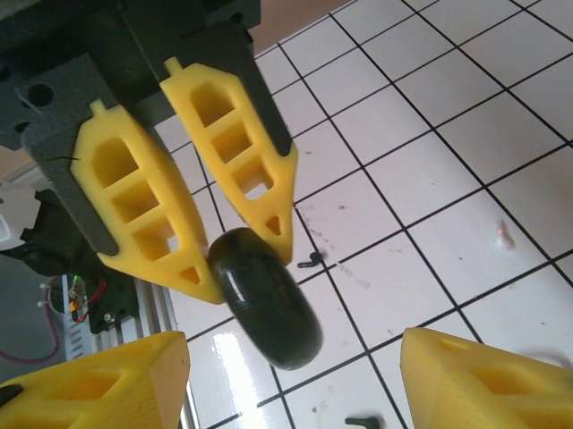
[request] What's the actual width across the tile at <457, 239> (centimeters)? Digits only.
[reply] 9.4
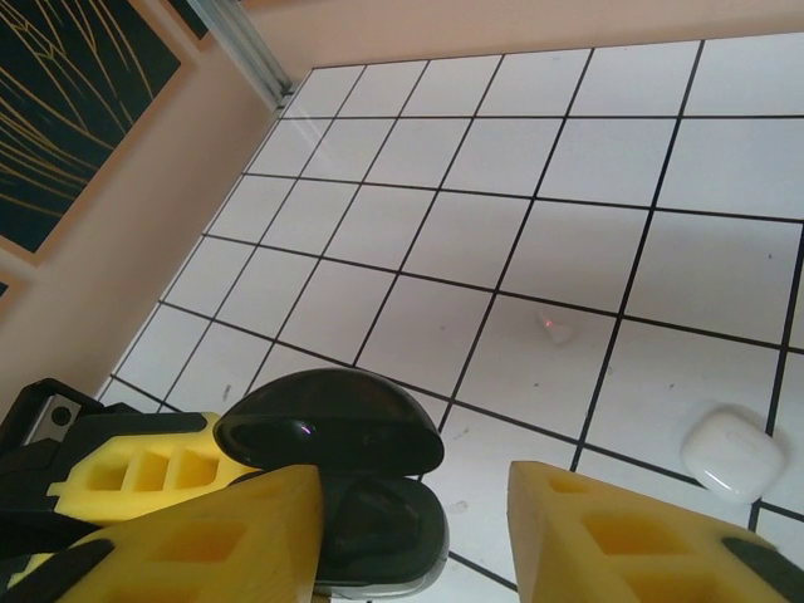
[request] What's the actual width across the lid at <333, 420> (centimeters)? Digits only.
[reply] 2.1
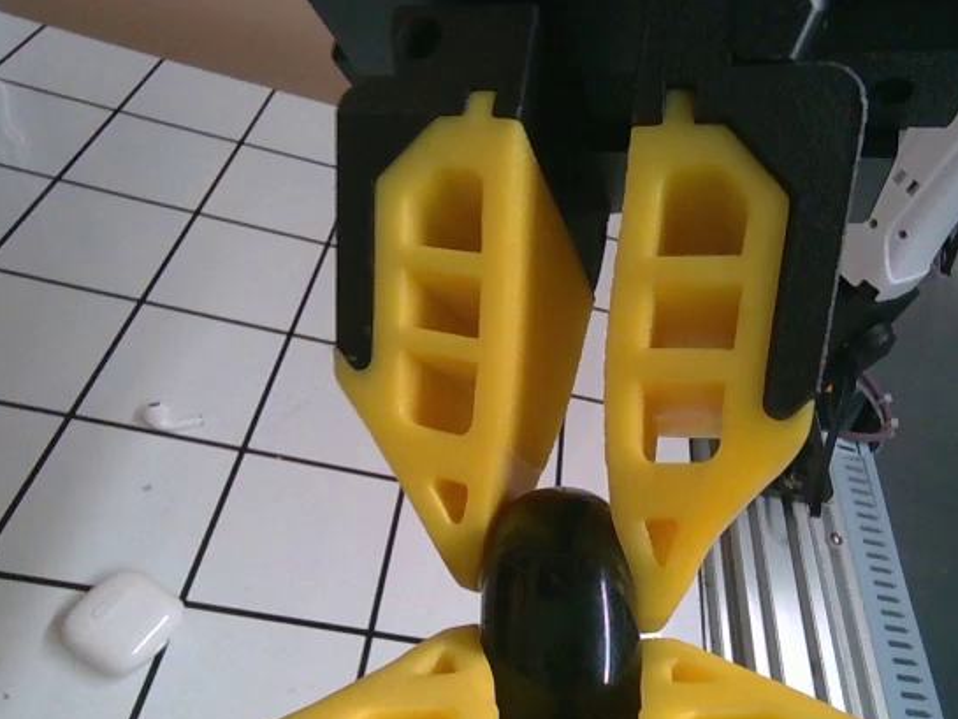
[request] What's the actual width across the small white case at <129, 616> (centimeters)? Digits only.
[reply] 4.7
